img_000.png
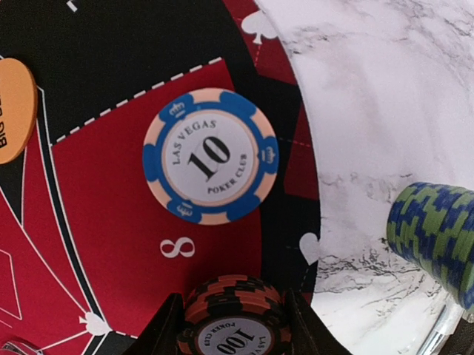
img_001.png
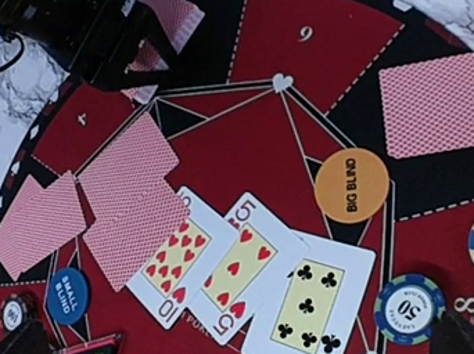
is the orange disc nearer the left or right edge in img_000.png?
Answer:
left
